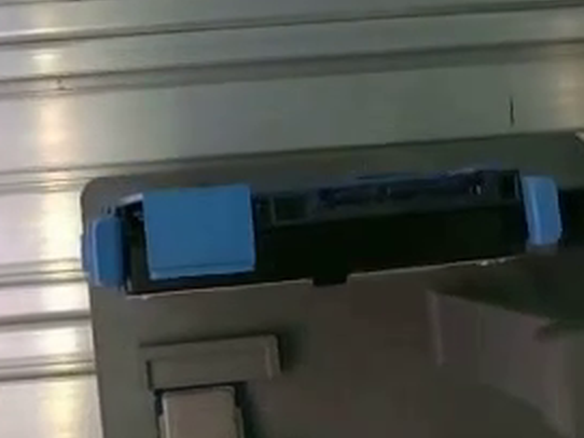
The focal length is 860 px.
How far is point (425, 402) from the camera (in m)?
0.36
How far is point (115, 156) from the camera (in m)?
0.37
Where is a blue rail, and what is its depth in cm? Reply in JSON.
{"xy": [190, 234], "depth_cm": 20.6}
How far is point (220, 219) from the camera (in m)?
0.21
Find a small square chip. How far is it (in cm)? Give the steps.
Pixel: (199, 428)
Edge pixels: (160, 430), (242, 430)
Size in the image = 242 - 160 = 82 px
Real size ~ 3.3 cm
Depth = focal length * real size / size in the image = 860 * 3.3 / 82 = 34.6 cm
